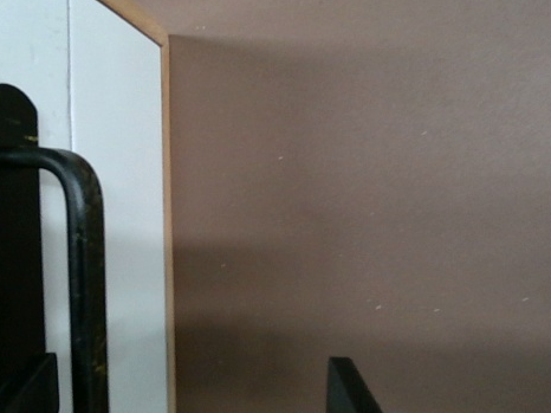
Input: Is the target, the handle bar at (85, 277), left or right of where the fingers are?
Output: Left
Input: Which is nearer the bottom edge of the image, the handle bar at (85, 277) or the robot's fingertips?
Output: The robot's fingertips
